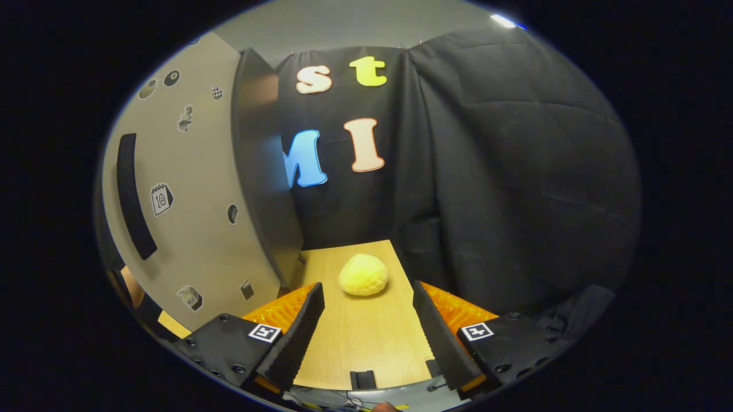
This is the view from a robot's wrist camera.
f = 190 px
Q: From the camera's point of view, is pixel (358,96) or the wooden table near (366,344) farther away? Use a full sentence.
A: Comparing pixel (358,96) and the wooden table near (366,344), the more distant object is pixel (358,96).
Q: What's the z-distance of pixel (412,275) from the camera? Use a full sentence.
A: Pixel (412,275) has a depth from the camera of 1.015 m.
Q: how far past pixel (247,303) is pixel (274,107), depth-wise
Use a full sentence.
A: Relative to the camera, pixel (274,107) is deeper than pixel (247,303) by 0.294 m.
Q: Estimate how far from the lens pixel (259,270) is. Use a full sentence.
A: The z-distance from the camera to pixel (259,270) is 0.364 m.
